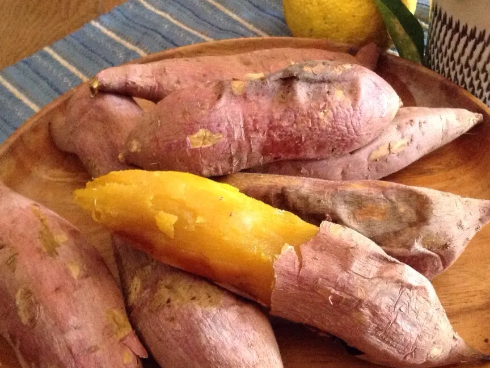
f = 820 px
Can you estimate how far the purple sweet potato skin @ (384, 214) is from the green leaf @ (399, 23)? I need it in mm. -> approx. 128 mm
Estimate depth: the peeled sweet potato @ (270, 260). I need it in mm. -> approx. 302 mm
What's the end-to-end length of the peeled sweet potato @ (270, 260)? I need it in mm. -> approx. 163 mm
